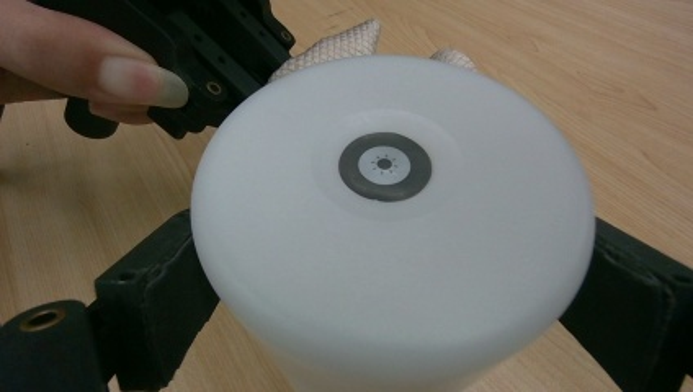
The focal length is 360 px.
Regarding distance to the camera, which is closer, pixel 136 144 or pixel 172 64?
pixel 172 64

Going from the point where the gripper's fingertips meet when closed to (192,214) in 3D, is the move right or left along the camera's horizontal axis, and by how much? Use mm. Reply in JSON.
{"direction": "left", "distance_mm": 38}

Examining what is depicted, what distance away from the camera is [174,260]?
0.065 metres

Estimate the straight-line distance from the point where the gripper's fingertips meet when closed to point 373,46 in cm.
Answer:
8.1

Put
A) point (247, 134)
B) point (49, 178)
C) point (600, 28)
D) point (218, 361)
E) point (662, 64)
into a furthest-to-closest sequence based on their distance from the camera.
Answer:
point (600, 28) → point (662, 64) → point (49, 178) → point (218, 361) → point (247, 134)

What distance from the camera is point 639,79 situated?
0.903 feet

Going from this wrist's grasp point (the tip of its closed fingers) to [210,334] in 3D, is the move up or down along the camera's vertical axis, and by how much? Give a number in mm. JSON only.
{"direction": "down", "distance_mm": 59}

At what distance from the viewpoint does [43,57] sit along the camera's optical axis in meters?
0.105

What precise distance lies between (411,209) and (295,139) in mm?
28

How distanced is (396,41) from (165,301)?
12.43 inches

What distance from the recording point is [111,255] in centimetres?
20.2

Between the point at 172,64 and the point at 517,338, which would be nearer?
the point at 517,338

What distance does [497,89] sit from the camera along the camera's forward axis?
0.080m

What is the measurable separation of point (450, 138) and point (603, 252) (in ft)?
0.117

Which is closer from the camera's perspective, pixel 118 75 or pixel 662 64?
pixel 118 75

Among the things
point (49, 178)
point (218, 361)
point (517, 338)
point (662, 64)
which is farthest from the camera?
point (662, 64)

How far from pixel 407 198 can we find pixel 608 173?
221 mm

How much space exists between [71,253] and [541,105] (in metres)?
0.326

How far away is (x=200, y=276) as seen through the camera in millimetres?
75

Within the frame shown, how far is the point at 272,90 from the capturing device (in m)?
0.082

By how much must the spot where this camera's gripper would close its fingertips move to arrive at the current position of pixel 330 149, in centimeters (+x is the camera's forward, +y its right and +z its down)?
(-4.1, -1.2, -1.8)

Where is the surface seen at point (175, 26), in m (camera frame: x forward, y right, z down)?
(0.116, -0.056, -0.056)

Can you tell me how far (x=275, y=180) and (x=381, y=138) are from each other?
0.076ft

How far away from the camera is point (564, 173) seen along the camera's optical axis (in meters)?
0.065

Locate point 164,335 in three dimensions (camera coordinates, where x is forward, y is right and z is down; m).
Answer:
(0.064, -0.033, 0.025)

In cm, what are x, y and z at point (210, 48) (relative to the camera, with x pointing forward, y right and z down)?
(12.2, -4.7, -5.1)

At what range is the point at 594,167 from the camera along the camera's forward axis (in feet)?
0.735
